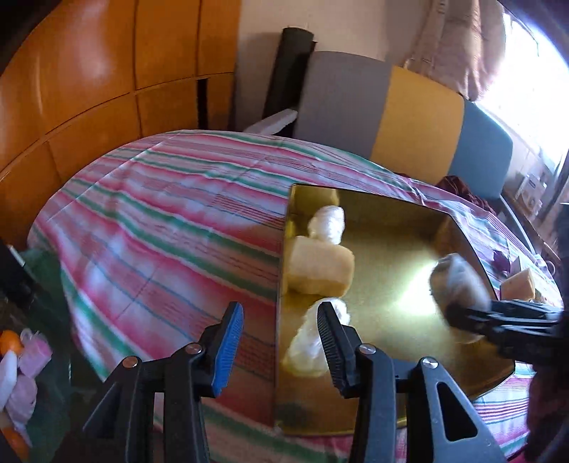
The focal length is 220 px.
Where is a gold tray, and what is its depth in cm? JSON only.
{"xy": [395, 240], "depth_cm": 29.0}
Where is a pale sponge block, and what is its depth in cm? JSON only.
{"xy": [317, 267], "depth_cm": 20.2}
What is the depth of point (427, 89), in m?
0.58
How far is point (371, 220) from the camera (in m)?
0.30
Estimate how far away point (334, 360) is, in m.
0.08
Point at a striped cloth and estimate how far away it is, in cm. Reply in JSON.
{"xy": [166, 230], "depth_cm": 27.1}
